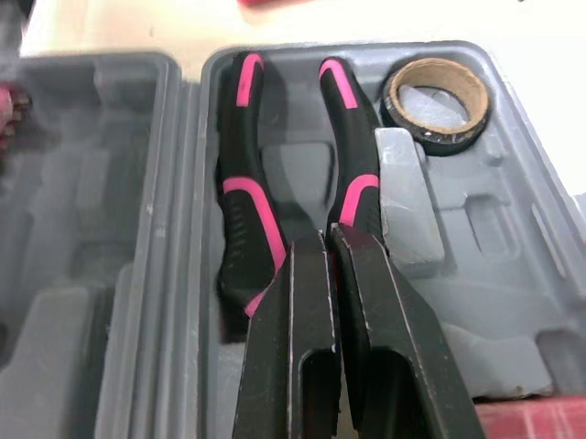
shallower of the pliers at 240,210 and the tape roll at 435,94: The pliers.
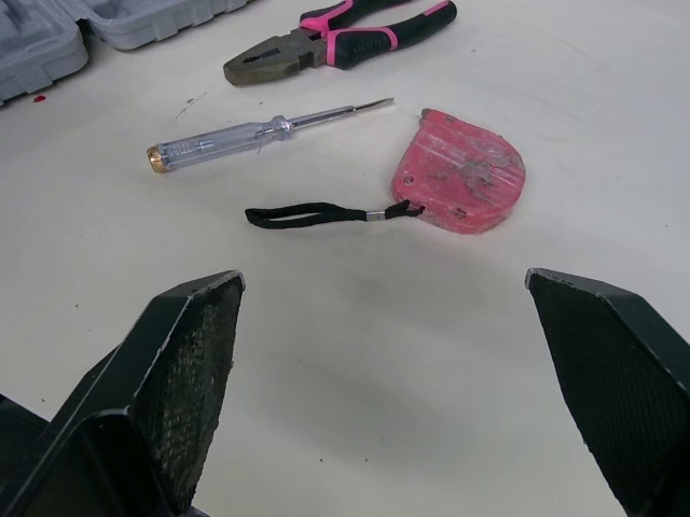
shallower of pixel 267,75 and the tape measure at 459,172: The tape measure at 459,172.
